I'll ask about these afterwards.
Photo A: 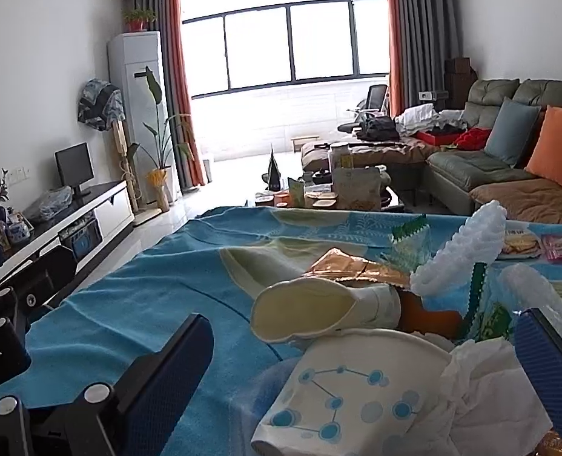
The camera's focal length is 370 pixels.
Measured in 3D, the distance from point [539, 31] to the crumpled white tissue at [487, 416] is 2.93 m.
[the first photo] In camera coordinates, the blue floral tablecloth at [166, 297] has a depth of 0.37 m.
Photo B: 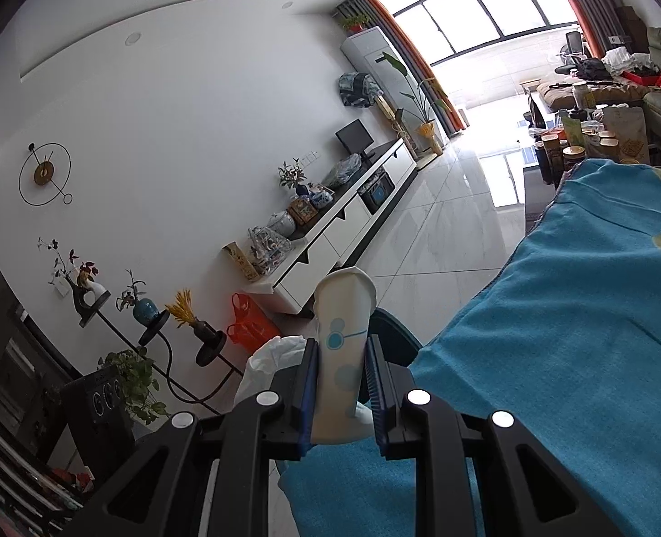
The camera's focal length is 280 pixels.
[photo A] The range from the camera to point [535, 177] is 1.61 m.
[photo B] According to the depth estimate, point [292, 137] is 2.22 m from the camera.
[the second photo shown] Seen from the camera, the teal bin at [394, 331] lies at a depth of 0.32 m.
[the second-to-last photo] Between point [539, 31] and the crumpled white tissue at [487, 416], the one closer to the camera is the crumpled white tissue at [487, 416].
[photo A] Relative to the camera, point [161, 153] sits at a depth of 3.58 m.
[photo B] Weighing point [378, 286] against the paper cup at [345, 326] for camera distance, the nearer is the paper cup at [345, 326].
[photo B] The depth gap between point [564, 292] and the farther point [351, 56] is 2.60 m.
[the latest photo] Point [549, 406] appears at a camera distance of 0.10 m.
